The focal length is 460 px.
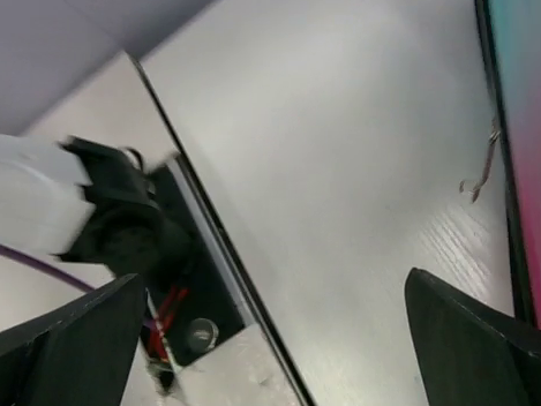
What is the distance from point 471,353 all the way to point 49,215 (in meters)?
0.250

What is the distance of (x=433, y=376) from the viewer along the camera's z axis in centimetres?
12.0

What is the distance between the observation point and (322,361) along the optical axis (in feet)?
1.078

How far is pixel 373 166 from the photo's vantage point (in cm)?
36.0

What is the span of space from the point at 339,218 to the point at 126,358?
0.816ft

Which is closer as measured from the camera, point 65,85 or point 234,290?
point 234,290

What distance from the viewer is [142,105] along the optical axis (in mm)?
482

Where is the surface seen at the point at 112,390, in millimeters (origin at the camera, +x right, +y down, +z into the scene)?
(-42, 50, 121)

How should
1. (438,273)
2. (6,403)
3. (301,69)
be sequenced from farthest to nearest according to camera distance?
(301,69) > (438,273) > (6,403)

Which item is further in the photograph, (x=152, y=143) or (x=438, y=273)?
(x=152, y=143)

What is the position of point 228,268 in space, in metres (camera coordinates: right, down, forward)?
(-0.034, 0.054, 0.380)

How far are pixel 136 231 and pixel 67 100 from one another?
0.289 m

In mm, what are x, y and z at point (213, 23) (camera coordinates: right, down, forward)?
(-58, -185, 481)

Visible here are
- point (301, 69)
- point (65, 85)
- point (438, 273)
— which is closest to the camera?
point (438, 273)

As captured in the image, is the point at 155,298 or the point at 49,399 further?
the point at 155,298

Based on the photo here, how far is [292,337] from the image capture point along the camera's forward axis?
34.3cm

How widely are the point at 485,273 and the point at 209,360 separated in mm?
218

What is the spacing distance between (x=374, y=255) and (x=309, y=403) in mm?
117

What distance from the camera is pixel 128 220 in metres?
0.312

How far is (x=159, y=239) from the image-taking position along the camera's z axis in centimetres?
34.9

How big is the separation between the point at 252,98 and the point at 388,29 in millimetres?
135

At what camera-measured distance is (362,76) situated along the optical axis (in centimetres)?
39.1

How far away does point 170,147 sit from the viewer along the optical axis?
44.7cm
